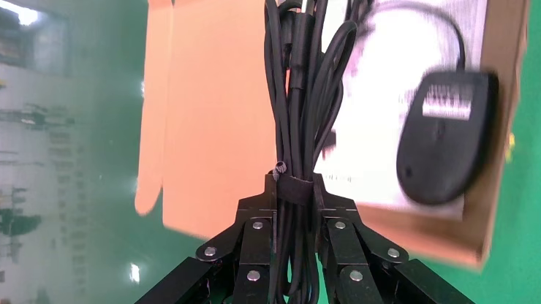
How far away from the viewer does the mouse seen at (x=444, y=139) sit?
23.7 cm
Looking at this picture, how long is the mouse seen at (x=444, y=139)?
10.3 cm
